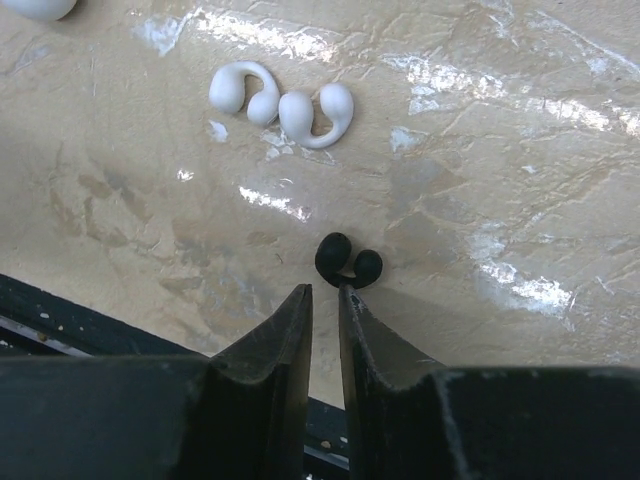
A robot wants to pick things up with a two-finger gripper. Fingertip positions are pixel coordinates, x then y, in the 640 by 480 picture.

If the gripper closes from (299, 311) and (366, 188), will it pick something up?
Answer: Yes

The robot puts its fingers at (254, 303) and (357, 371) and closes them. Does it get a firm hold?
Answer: No

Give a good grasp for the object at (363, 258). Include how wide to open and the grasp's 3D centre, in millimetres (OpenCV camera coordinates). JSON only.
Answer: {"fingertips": [[299, 231], [404, 286]], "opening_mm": 49, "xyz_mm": [9, 5, 162]}

